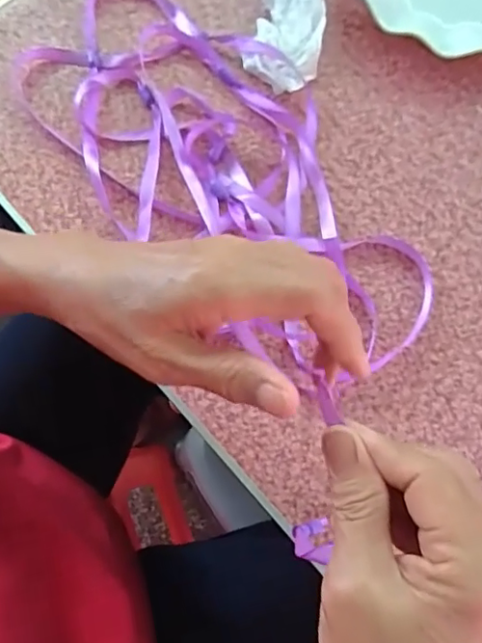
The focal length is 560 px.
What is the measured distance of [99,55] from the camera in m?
0.434

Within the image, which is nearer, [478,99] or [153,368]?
[153,368]

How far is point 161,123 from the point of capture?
0.414 metres

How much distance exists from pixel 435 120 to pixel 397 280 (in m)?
0.128

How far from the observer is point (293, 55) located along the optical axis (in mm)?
427

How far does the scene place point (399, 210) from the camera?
1.302 ft

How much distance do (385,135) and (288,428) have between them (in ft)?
0.737

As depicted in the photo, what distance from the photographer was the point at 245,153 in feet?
1.351

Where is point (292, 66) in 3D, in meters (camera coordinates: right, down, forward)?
(0.037, -0.185, 0.426)

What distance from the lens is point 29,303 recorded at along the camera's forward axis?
10.59 inches

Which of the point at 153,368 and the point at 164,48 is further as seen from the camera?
the point at 164,48

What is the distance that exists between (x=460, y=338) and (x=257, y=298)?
0.197 metres

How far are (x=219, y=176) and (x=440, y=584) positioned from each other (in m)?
0.297

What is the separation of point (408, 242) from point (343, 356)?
0.179 metres

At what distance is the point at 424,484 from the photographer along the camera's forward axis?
21.2cm

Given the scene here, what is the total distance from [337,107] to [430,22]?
0.092 m

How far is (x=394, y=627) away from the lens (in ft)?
0.632

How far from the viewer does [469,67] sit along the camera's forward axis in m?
0.426

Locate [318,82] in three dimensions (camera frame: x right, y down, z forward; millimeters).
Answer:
(57, -175, 429)

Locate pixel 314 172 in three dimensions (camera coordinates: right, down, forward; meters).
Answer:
(0.052, -0.104, 0.404)
